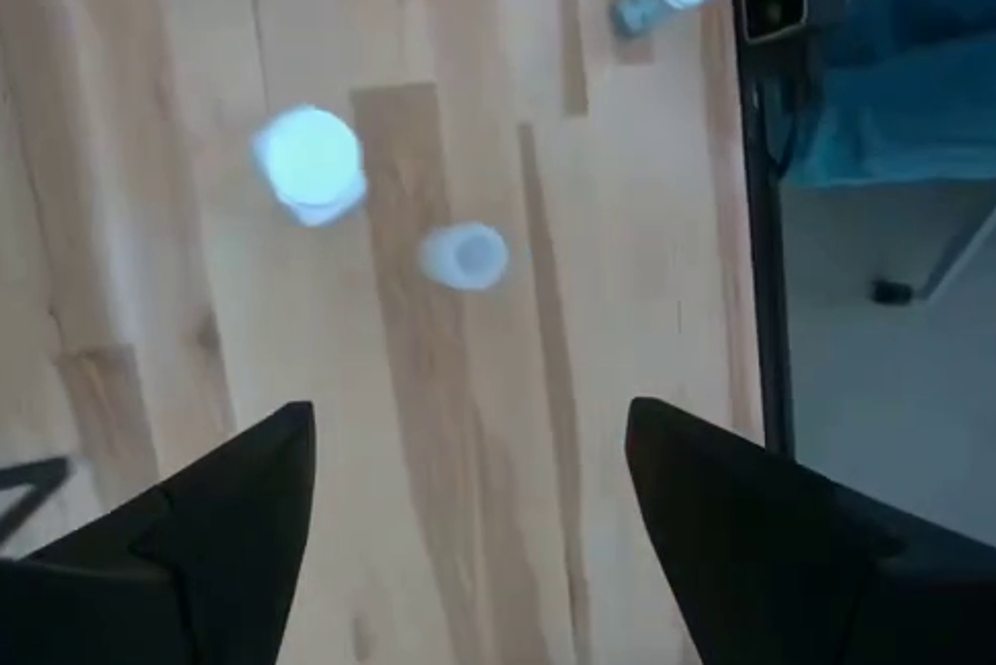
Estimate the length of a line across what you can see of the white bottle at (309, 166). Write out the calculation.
Actual span ≈ 4.0 cm
Endpoints: (273, 188), (356, 139)
Span in the image = sqrt((356 - 273)^2 + (188 - 139)^2) = 96 px
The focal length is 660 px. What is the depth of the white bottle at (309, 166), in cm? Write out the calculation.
Distance from the camera = focal length * actual span / span in the image = 660 * 4.0 / 96 = 27.5 cm
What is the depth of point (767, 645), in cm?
7.1
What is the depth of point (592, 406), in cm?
39.8
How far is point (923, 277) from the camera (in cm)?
140.2
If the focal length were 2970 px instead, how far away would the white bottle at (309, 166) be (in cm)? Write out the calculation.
Distance from the camera = focal length * actual span / span in the image = 2970 * 4.0 / 96 = 123.8 cm
